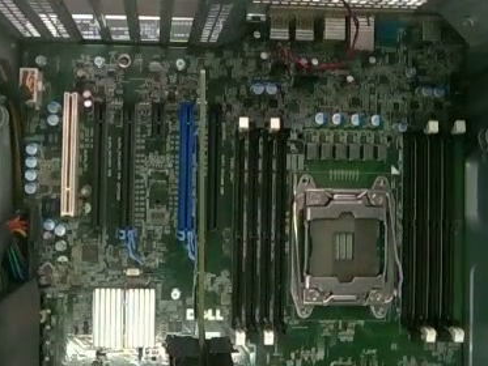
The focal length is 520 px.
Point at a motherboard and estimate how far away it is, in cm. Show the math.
Position in the image: (268, 242)
Opposite edges: (39, 222), (404, 223)
Size in pixels = sqrt((404 - 39)**2 + (223 - 222)**2) = 365 px
Actual size ~ 26.4 cm
Distance = focal length * actual size / size in pixels = 520 * 26.4 / 365 = 37.6 cm
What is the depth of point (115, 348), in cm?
36.1
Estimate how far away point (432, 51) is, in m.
0.382
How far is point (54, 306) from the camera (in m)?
0.365
